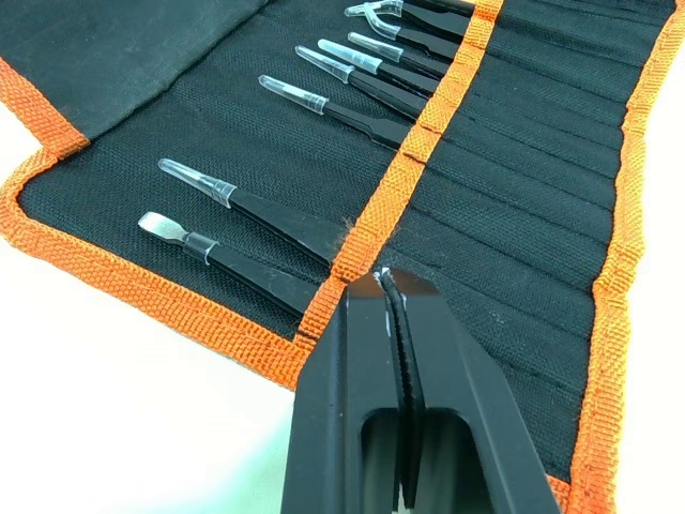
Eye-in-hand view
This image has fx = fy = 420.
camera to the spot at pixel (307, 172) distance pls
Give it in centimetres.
12.8 cm

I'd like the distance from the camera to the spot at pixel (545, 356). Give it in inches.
3.9 in

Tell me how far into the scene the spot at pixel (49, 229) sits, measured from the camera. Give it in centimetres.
11.1 cm

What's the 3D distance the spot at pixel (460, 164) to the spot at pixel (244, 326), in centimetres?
8.0 cm

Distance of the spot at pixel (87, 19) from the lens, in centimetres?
14.3 cm

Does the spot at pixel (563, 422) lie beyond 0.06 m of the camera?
yes

